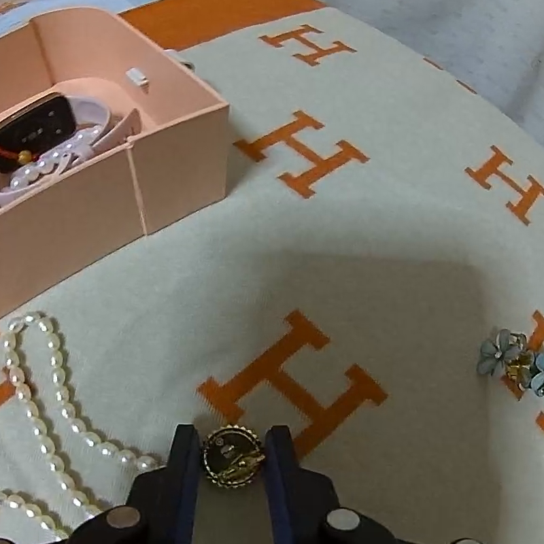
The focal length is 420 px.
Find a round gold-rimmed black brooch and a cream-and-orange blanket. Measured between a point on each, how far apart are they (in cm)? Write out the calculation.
Round gold-rimmed black brooch: at (231, 457), depth ≈ 12.4 cm
Cream-and-orange blanket: at (398, 228), depth ≈ 16.3 cm
Gap across the image ≈ 10.9 cm
Depth gap = 16.3 - 12.4 = 3.9 cm
Straight-line distance = √(gap across the image² + depth gap²) = √(10.9² + 3.9²) = 11.6 cm
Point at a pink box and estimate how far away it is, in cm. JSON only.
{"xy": [64, 262], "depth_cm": 14.0}
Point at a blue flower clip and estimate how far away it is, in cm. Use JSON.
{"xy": [523, 360], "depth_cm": 12.8}
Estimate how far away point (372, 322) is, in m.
0.146
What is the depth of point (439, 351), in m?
0.143
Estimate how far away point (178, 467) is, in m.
0.098
